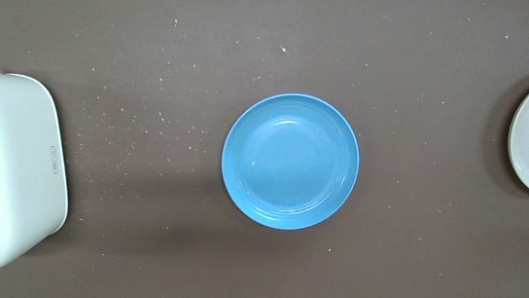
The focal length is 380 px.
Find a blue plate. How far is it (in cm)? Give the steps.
Pixel: (290, 161)
Edges: (222, 161), (359, 161)
Size in the image = 359 - 222 = 137 px
Physical size ~ 19.7 cm
Depth = focal length * physical size / size in the image = 380 * 19.7 / 137 = 54.6 cm
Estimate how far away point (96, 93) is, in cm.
53.4
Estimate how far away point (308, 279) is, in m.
0.60
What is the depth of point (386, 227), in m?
0.59
